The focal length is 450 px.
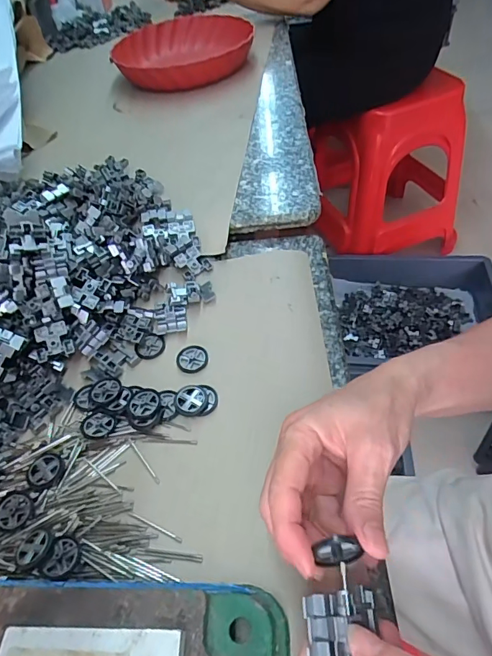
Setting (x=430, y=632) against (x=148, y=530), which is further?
(x=430, y=632)

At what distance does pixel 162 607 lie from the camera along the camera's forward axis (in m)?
0.24

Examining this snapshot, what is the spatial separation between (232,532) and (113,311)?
0.23m

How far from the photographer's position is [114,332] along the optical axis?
0.42 m

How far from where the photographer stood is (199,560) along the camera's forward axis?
0.970 ft

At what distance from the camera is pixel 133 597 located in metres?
0.25

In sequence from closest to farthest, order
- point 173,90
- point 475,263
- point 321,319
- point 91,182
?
point 321,319 < point 91,182 < point 173,90 < point 475,263

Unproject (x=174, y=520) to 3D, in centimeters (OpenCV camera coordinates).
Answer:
(-5.0, 13.4, 31.5)

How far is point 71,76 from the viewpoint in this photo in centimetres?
90.7

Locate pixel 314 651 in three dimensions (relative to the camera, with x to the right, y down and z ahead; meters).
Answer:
(0.032, 0.149, 0.208)

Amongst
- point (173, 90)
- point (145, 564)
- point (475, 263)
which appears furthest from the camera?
point (475, 263)

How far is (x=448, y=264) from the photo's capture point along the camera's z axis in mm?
1255

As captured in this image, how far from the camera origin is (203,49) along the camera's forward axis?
2.670 ft

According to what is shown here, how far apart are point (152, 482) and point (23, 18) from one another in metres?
0.74

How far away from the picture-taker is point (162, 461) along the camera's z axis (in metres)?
0.34

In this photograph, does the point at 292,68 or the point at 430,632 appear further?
the point at 292,68

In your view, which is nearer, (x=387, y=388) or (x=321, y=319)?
(x=387, y=388)

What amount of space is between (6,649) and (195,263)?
0.34 metres

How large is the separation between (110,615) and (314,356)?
9.34 inches

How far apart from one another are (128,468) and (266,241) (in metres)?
0.28

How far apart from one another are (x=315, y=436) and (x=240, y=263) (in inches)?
10.16

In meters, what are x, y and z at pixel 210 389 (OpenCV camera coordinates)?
(-0.030, 0.051, 0.376)

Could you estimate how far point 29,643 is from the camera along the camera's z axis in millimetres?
231
